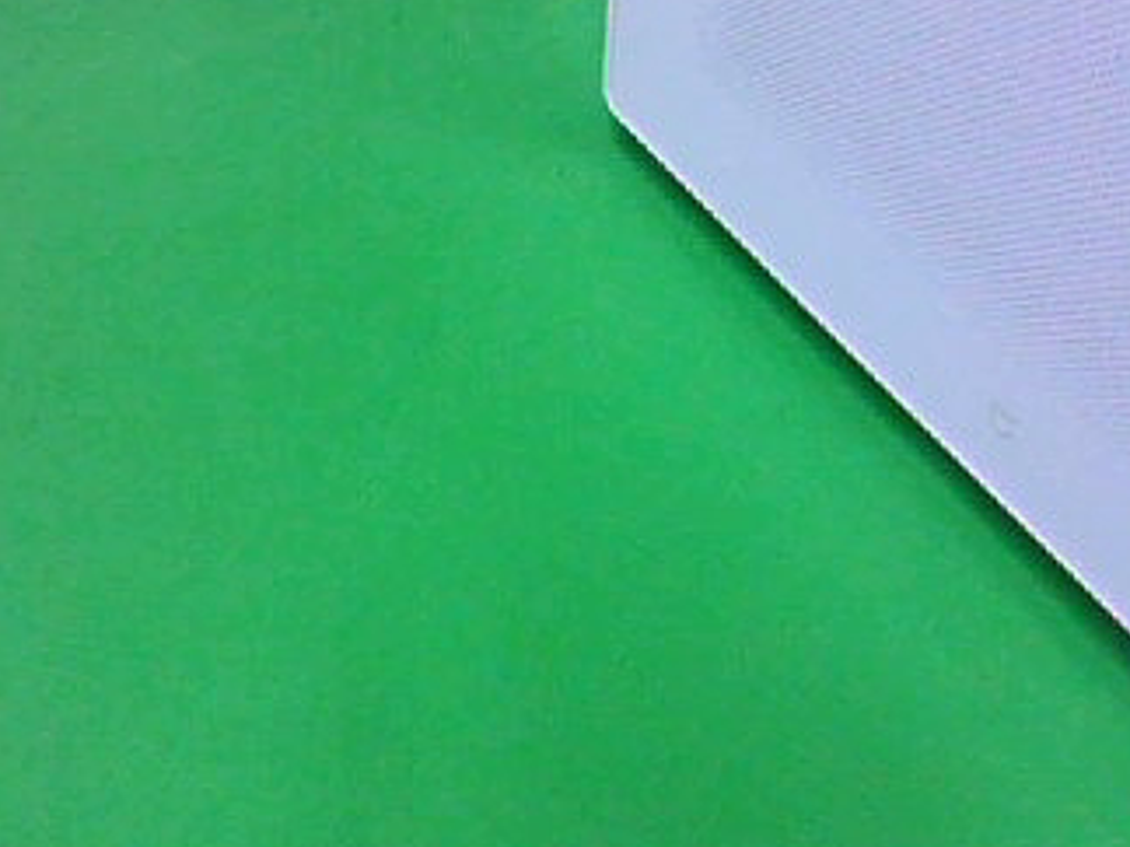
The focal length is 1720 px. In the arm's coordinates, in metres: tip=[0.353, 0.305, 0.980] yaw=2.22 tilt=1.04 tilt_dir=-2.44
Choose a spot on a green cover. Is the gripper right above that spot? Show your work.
Green cover: at (453, 764)
Where the gripper would land: below the picture
Gap right in the picture ~ -0.022 m
Gap up in the picture ~ 0.128 m
Picture right, in the arm's axes = (cos(yaw), sin(yaw)) = (cos(2.22), sin(2.22)) = (-0.605, 0.797)
Picture up, in the arm's axes = (-sin(yaw), cos(yaw)) = (-0.797, -0.605)
Move = gap right * picture right + gap up * picture up = -0.022 * (-0.605, 0.797) + 0.128 * (-0.797, -0.605) = (-0.089, -0.095) m
Target = tip + move = (0.353, 0.305) + (-0.089, -0.095) = (0.264, 0.210) m
Distance to move = sqrt((-0.089)**2 + (-0.095)**2) = 0.130 m
Lined up (within 0.02 m)? 0.130 >= 0.02, so no
